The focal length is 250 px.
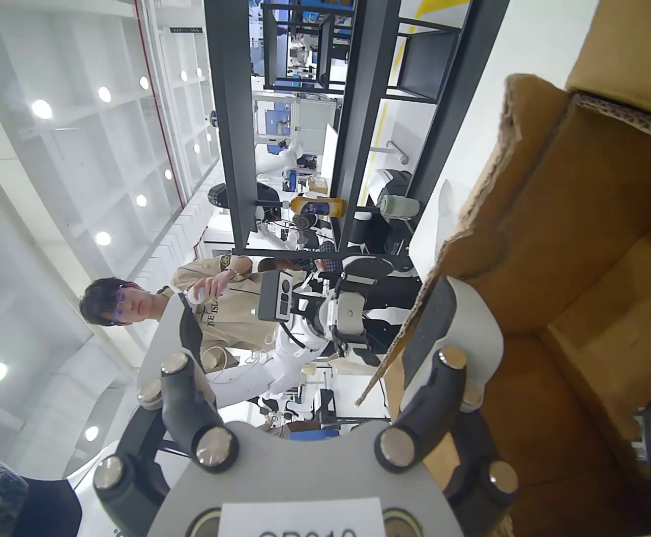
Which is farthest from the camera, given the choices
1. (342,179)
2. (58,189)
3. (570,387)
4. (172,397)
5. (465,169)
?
(58,189)

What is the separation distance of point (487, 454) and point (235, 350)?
3.006ft

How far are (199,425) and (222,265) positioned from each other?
2.947ft

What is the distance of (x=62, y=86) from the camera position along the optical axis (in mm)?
2560

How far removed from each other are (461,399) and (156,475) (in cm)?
8.8

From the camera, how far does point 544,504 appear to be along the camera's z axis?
6.27 inches

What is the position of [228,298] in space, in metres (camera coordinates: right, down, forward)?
(-0.312, 0.110, 0.851)

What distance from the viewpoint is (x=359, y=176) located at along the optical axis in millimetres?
592

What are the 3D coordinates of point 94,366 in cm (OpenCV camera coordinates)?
(-305.1, 135.3, 321.2)

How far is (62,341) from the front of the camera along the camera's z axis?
2.928 m

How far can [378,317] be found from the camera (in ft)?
3.383

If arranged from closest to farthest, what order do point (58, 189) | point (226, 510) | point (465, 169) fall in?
point (226, 510) → point (465, 169) → point (58, 189)

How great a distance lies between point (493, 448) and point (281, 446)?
2.49 inches

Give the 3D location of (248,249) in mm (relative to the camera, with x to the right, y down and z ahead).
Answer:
(-213, -51, 745)

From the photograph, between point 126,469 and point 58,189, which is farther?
point 58,189

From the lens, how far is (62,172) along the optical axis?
8.877 feet

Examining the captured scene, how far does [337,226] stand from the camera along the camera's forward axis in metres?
0.841

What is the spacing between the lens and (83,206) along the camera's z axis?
3.012 m

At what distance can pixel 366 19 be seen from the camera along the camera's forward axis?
1.707ft

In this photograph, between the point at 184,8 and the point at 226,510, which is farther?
the point at 184,8

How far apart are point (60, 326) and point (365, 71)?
13.957ft

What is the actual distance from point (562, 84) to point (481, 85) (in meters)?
0.164

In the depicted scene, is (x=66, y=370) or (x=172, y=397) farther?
(x=66, y=370)
